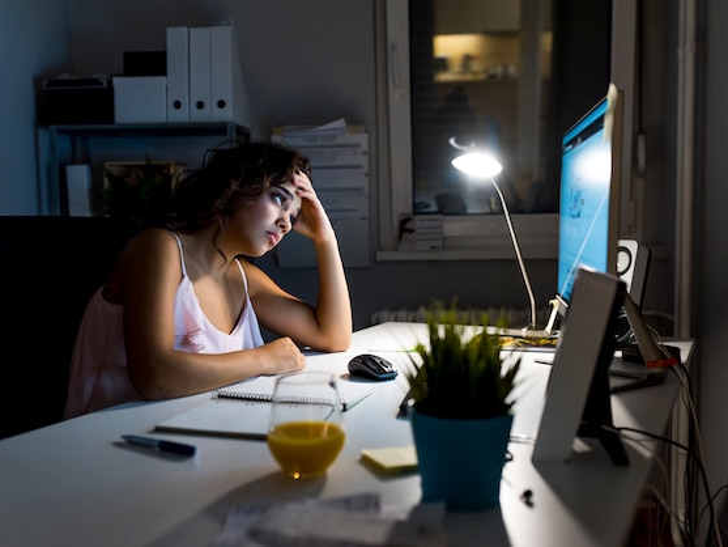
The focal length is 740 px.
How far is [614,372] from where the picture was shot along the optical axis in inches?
54.2

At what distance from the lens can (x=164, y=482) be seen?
32.2 inches

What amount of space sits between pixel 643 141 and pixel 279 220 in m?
1.60

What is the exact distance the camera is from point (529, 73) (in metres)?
2.78

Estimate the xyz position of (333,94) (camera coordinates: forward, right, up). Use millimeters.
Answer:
(2840, -116, 687)

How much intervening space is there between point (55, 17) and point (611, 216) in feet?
8.46

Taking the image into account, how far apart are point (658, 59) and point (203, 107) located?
5.42 ft

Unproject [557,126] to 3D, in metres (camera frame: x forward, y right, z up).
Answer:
(2.79, 0.73, 0.56)

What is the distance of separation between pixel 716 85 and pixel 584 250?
1.06 m

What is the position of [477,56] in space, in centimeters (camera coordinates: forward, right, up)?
(280, 43, 82)

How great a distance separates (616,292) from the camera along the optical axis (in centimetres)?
79

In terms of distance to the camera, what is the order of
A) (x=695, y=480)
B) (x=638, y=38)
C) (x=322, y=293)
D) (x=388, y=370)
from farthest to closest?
(x=638, y=38)
(x=695, y=480)
(x=322, y=293)
(x=388, y=370)

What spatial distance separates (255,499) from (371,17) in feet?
7.80

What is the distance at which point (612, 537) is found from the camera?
669 mm

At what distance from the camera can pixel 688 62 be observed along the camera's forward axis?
7.05 feet

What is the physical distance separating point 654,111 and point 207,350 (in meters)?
1.95

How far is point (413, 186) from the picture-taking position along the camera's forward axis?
288 centimetres

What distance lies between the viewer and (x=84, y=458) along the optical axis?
35.9 inches

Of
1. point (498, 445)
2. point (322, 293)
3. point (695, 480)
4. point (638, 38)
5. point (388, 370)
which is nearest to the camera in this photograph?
point (498, 445)

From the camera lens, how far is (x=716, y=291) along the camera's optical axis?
6.60 feet

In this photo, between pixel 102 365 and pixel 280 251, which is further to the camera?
pixel 280 251

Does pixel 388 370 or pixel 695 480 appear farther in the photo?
pixel 695 480
